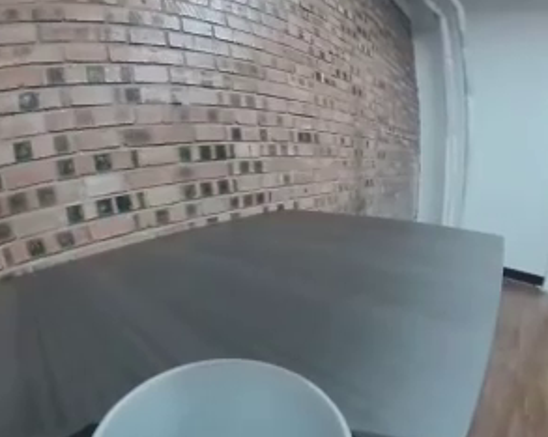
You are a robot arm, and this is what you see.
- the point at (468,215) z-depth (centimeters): 235.9
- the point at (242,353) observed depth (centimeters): 23.6
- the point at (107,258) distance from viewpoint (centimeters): 59.2
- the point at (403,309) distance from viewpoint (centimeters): 32.2
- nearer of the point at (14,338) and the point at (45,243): point at (14,338)
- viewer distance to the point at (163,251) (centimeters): 62.7
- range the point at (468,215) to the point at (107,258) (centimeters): 274.3
